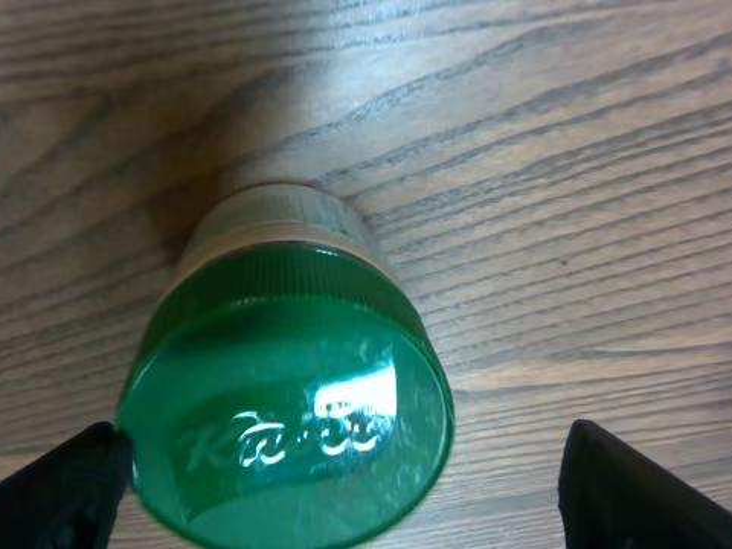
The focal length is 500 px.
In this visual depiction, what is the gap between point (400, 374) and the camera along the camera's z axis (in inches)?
3.60

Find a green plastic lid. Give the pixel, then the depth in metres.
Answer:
(290, 412), 0.091 metres

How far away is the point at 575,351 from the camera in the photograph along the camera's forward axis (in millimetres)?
203

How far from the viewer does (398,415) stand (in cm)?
9.5

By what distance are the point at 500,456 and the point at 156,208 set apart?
17.4 cm

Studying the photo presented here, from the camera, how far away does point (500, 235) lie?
178 millimetres

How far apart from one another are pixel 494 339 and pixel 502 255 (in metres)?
0.035

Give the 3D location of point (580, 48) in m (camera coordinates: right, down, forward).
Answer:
(0.066, -0.070, 0.157)

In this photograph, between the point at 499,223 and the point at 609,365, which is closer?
the point at 499,223

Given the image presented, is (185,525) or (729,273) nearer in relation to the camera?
(185,525)

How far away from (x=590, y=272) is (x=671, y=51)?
0.076m

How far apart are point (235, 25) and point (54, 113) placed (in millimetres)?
60

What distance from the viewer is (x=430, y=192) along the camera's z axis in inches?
6.62

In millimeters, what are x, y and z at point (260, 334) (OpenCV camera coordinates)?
(-18, 10, 84)

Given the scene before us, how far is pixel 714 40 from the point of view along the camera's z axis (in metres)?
0.163

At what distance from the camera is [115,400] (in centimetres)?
18.1

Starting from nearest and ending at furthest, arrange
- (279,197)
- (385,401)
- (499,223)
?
(385,401) → (279,197) → (499,223)

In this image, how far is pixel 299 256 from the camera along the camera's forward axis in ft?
0.302
